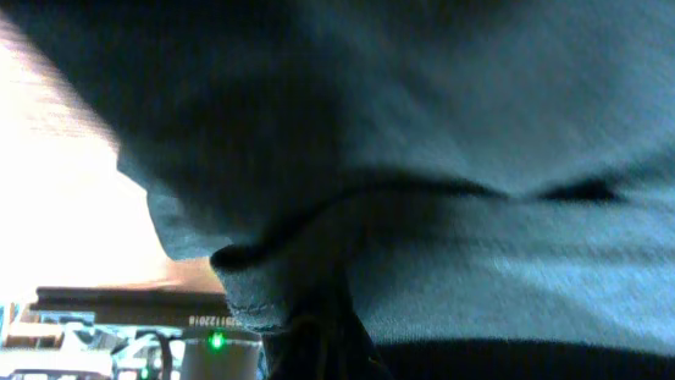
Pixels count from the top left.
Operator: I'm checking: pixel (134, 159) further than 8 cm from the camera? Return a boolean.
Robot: True
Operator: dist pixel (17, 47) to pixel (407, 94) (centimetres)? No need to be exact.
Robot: Around 10 cm.
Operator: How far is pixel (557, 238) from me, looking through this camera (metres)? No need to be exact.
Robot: Depth: 0.15 m.
